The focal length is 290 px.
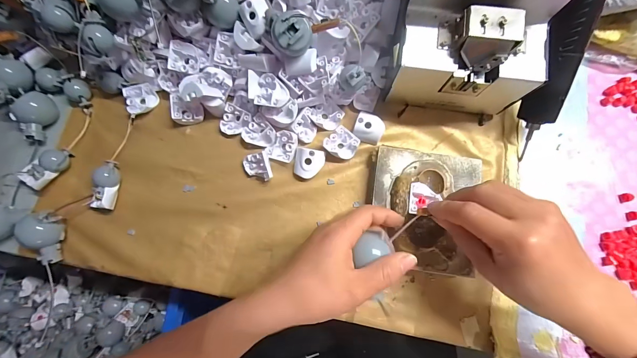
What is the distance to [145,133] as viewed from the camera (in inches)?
13.07

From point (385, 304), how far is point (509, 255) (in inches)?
5.51

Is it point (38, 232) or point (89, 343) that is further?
point (89, 343)

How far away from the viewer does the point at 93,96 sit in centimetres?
34.2

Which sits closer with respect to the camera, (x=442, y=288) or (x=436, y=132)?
(x=442, y=288)

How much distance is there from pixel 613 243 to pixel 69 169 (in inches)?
22.99

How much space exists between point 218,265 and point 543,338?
331 mm

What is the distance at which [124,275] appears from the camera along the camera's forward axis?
30.6cm

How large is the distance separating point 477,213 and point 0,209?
1.501 ft

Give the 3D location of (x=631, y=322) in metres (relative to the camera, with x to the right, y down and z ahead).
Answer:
(0.199, 0.091, 0.182)

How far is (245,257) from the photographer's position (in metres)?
0.298

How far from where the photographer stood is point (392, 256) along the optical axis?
8.36 inches

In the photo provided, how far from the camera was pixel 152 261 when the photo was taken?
305 mm

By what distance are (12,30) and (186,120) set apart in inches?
8.01

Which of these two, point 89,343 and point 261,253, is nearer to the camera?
point 261,253

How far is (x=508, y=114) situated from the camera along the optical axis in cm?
32.0

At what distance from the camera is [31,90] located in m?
0.325

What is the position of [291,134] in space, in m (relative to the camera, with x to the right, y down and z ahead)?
(-0.029, -0.046, 0.302)

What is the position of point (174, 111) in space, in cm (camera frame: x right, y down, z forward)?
(-15.8, -7.4, 31.5)

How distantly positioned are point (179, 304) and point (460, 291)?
1.275ft

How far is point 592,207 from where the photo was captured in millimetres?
298

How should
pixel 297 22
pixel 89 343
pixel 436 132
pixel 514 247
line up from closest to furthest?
pixel 514 247 → pixel 297 22 → pixel 436 132 → pixel 89 343

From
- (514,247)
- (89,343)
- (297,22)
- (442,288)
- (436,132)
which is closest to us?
(514,247)
